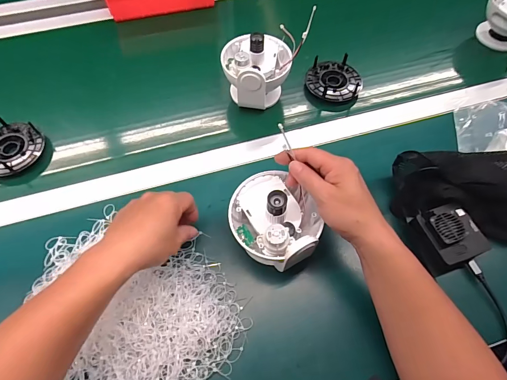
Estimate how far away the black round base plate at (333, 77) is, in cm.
59.1
